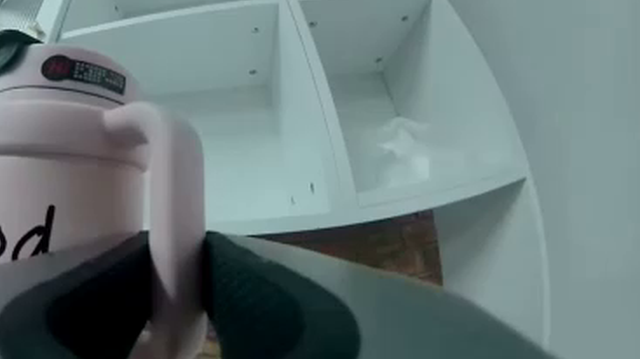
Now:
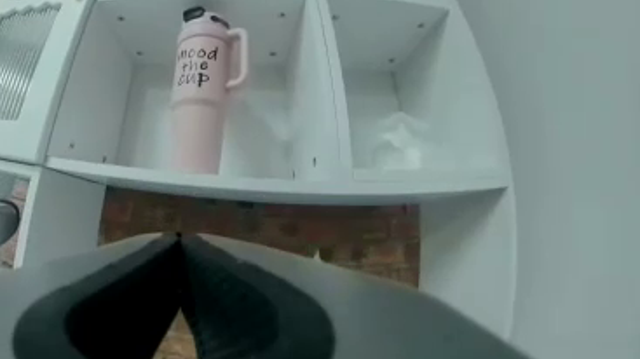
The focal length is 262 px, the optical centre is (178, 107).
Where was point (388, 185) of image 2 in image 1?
[397, 202]
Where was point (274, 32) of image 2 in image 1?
[250, 48]
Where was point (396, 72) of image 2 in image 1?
[386, 73]
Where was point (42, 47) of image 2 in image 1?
hidden
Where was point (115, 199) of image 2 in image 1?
hidden
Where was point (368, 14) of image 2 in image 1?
[347, 16]
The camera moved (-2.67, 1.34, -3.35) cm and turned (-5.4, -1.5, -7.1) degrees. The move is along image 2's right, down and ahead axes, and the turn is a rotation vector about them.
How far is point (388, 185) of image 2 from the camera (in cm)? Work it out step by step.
Match in image 1: (397, 202)
Lens distortion: too large to triangulate
Depth ≈ 25.7 cm
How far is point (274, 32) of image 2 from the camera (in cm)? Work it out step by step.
Match in image 1: (250, 48)
Lens distortion: small
With the camera's turn undone = (250, 48) rotated by (5.4, 1.5, 7.1) degrees = (268, 31)
Disparity in x = 268 - 274 = -6 px, too small to triangulate
Depth ≈ 49.1 cm
